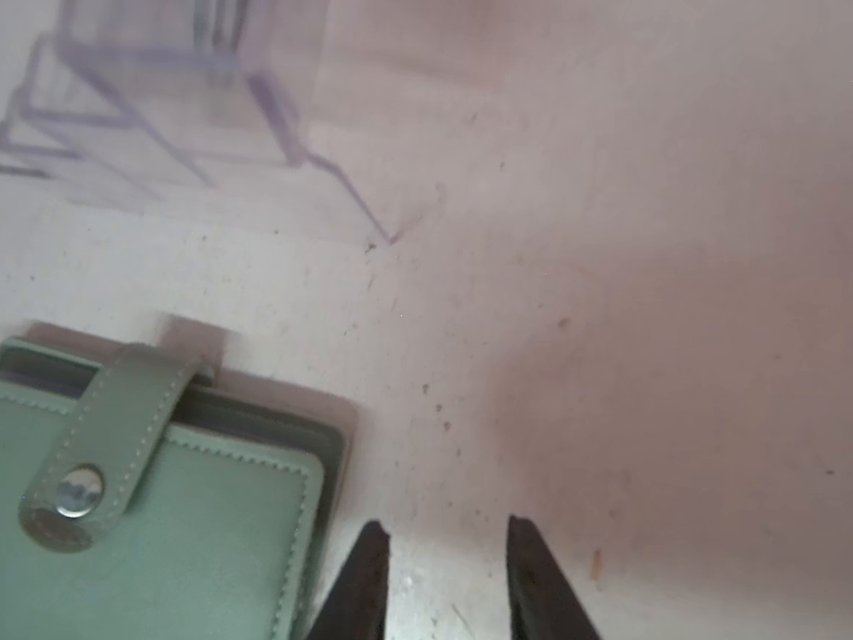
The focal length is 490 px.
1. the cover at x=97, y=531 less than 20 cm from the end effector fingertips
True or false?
true
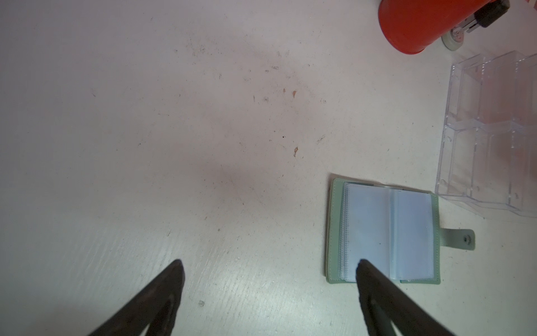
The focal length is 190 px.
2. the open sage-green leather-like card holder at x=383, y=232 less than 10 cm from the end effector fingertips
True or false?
false
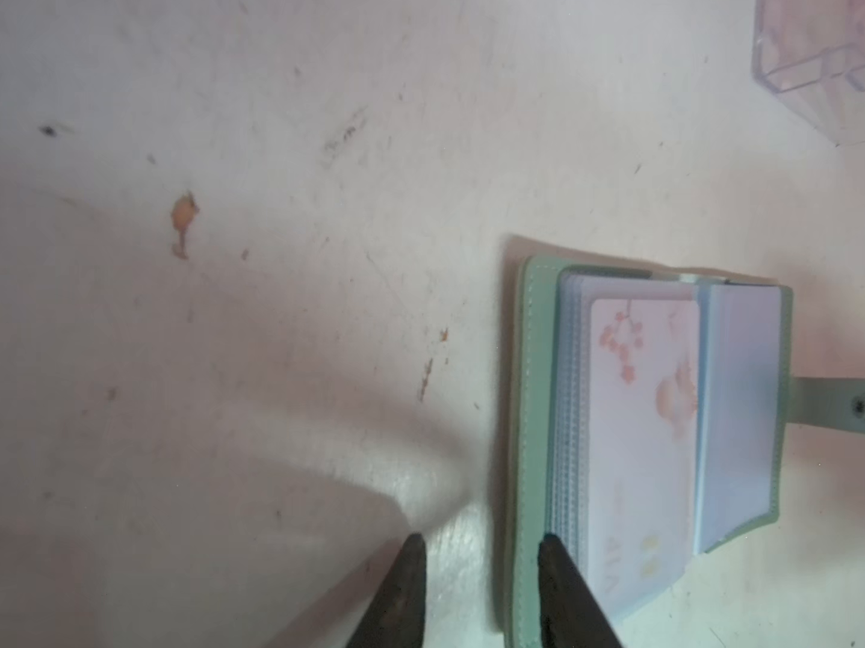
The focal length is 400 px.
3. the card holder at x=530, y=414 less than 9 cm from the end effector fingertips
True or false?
true
